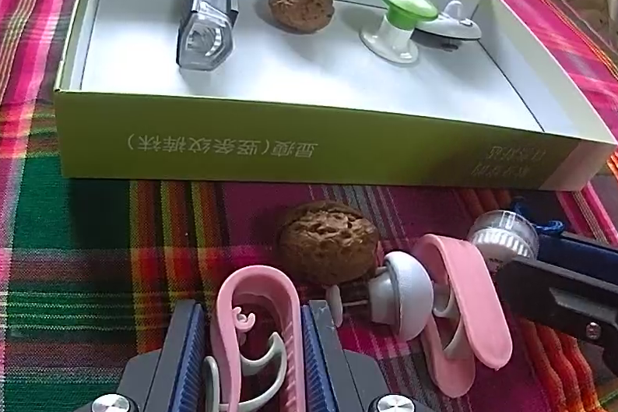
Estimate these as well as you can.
Q: With sorted(objs, key=lambda o: o.x), would the green knob appear before or after a detection at the image's centre column?
A: after
Q: Which side of the green knob do I nudge, right or left, so it ends up closer to the middle of the image?
A: right
Q: In this photo, which edge of the grey clip at pixel x=453, y=27 faces toward the walnut: left or right?
A: left
Q: Would the green knob lead if the green knob and the walnut got reeled in toward the camera together?
A: no
Q: The gripper is over the pink clip at pixel x=258, y=327 and must go to the grey clip at pixel x=453, y=27. Which way across the image should it move, left or right?
A: right
